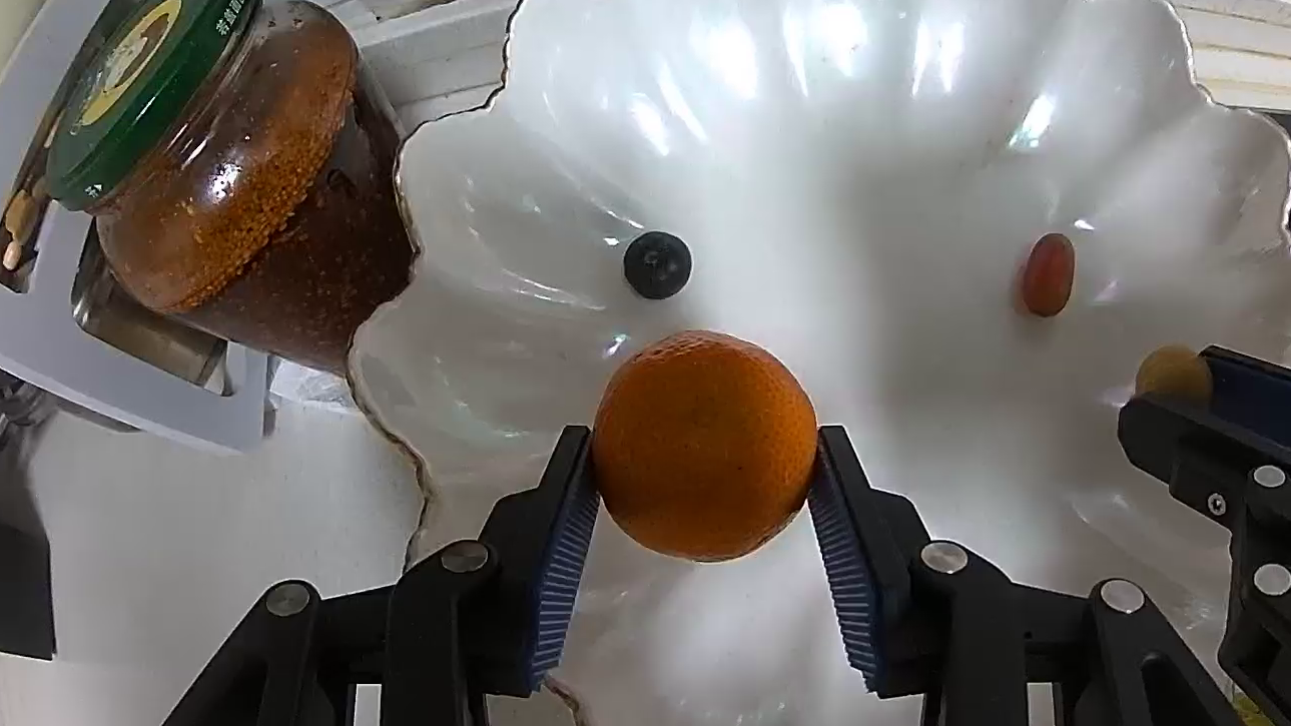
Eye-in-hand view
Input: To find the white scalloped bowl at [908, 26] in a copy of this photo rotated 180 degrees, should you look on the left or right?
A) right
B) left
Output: B
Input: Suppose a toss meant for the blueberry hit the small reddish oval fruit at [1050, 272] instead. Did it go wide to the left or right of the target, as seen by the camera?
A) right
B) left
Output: A
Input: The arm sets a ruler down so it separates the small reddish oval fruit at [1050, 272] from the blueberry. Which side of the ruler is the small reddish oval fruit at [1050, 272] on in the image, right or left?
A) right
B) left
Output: A
